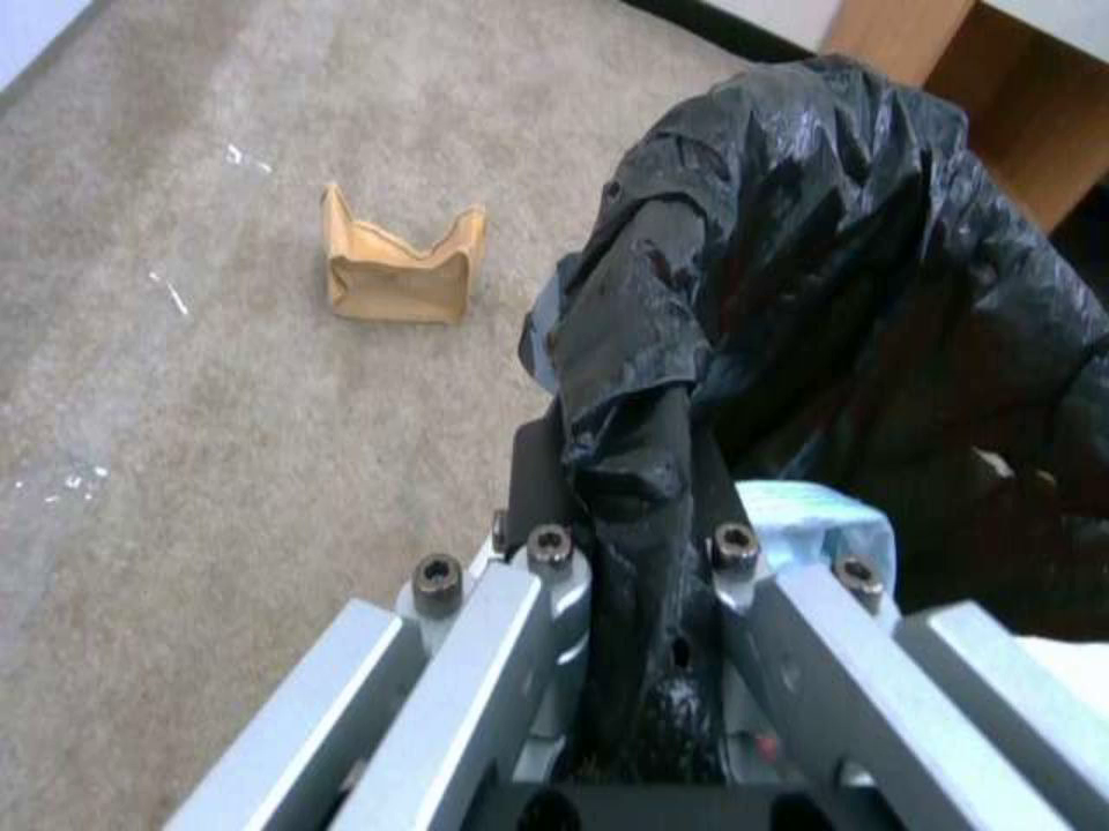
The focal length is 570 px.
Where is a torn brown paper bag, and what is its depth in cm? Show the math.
Location: (379, 278)
Edges: (326, 247), (476, 272)
Span in pixels = sqrt((476 - 326)^2 + (272 - 247)^2) = 152 px
Physical span ≈ 13.4 cm
Depth = focal length * physical span / span in pixels = 570 * 13.4 / 152 = 50.2 cm
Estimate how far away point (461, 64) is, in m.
0.844
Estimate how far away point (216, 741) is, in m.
0.371
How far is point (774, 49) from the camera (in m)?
1.175
